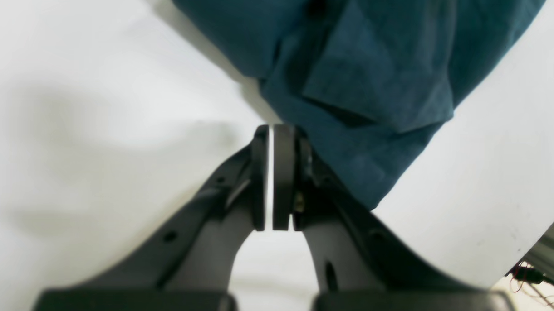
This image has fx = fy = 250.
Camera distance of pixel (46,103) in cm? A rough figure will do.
It's roughly 15cm from the lens.
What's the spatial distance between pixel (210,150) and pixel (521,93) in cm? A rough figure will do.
Straight line: 22cm.
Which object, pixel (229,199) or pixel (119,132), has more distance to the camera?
That would be pixel (119,132).
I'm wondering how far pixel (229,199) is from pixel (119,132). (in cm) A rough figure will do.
Best guess: 12cm.
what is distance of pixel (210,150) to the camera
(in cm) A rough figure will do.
I'd say 16cm.
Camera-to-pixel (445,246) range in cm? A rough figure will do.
18cm or so.
